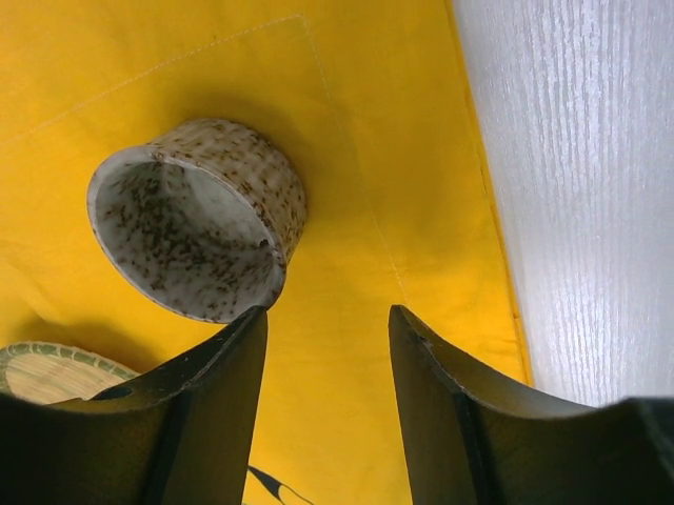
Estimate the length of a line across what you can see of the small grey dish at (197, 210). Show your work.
Actual span ~ 7.7 cm
Opposite edges: (113, 264), (300, 182)
Span in pixels = sqrt((300 - 113)**2 + (264 - 182)**2) = 204 px
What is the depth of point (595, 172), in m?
0.131
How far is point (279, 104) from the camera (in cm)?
14.1
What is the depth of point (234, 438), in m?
0.100
